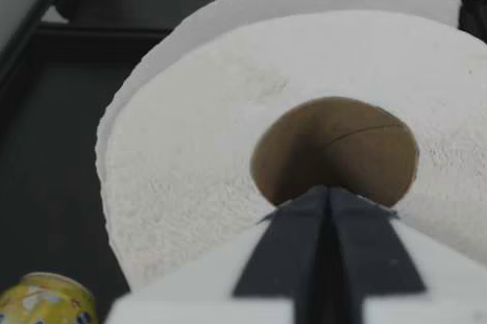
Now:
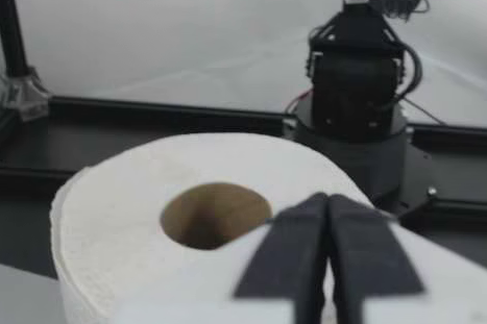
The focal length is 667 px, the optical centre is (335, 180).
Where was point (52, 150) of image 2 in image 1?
[126, 3]
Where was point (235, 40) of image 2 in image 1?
out of view
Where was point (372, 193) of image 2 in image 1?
out of view
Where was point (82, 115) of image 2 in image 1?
out of view
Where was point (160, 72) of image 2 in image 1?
out of view
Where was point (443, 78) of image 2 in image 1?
out of view
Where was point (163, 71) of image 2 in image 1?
out of view
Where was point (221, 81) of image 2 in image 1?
out of view
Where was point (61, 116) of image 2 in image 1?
out of view
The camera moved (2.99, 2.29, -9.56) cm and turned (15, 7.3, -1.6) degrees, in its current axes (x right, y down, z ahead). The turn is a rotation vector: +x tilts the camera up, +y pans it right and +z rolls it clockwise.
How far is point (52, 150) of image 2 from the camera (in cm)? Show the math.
Match in image 1: (126, 3)
Lens distortion: small
Without the rotation = (126, 3) rotated by (-15, -7.3, 1.6) degrees = (40, 171)
Disparity in y = 171 − 150 = 21 px
Pixels from centre = 171 − 180 = -9 px
Depth = (focal length × move down − pixels from centre × move ahead) ÷ disparity = (667 × 2.29 − (-9) × (-9.56)) ÷ 21 = (1527.43 − 86.04) ÷ 21 = 1441.39 ÷ 21 = 68.6 cm
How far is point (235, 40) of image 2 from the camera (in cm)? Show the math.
Match in image 1: out of view, so can't triangulate
Estimated depth ≈ 78.5 cm
